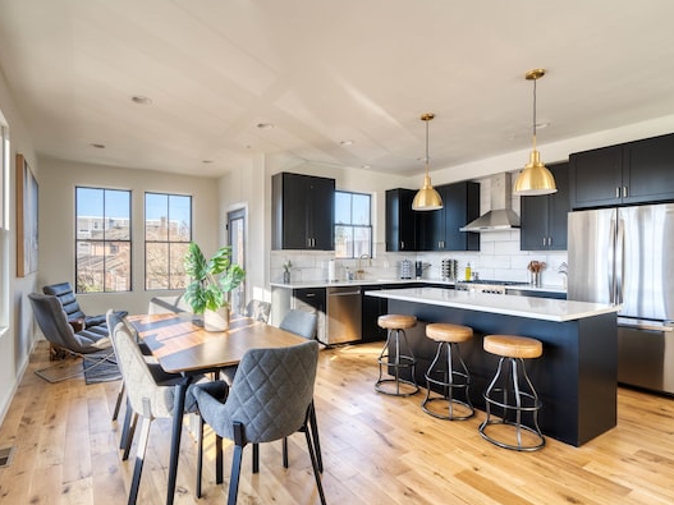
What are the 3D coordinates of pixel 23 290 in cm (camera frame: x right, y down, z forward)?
(-348, 43, 404)

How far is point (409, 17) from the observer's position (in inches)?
94.8

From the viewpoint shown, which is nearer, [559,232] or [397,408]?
[397,408]

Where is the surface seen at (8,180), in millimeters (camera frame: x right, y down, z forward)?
(-2853, -622, 3165)

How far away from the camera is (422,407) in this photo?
336 centimetres

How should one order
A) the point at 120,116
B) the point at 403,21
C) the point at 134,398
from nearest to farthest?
1. the point at 134,398
2. the point at 403,21
3. the point at 120,116

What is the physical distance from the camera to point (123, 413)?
10.1 ft

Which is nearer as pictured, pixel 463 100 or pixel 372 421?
pixel 372 421

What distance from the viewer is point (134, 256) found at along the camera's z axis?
20.8 feet

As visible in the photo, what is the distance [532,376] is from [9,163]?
15.4 ft

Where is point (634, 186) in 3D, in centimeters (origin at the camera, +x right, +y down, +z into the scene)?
(296, -66, 409)

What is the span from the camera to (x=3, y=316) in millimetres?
3093

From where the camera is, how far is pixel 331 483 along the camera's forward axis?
86.4 inches

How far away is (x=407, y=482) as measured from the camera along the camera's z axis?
224 cm

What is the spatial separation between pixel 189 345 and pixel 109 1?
2.05m

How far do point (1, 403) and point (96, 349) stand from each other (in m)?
1.13

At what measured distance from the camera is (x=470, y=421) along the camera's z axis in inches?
124

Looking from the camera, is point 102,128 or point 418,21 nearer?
point 418,21

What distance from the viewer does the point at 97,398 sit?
132 inches

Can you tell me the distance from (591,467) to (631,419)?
1.13 meters

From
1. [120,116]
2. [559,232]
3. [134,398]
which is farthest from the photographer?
[559,232]

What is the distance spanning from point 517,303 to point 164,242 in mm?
5686

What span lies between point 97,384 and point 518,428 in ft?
12.4
